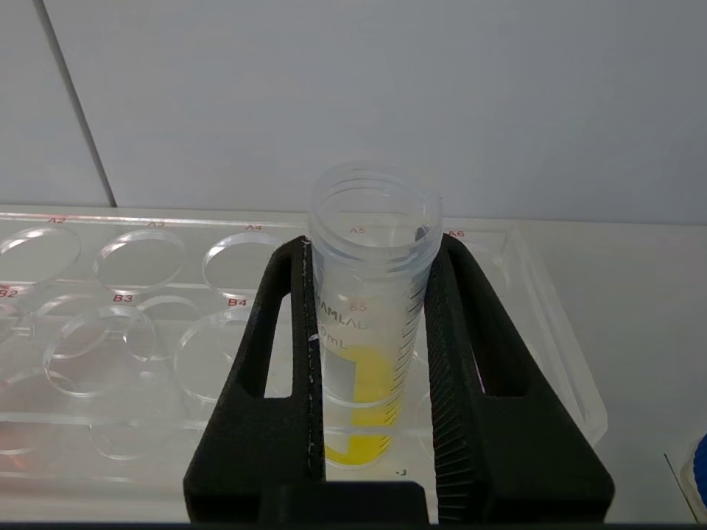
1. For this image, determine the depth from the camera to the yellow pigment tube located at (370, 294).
~12.6 cm
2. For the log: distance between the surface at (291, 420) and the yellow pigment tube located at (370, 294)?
~4.5 cm
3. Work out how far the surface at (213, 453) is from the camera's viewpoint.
~8.3 cm
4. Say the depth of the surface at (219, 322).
~21.4 cm
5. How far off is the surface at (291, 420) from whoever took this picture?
~9.0 cm
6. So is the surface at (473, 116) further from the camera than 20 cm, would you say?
Yes
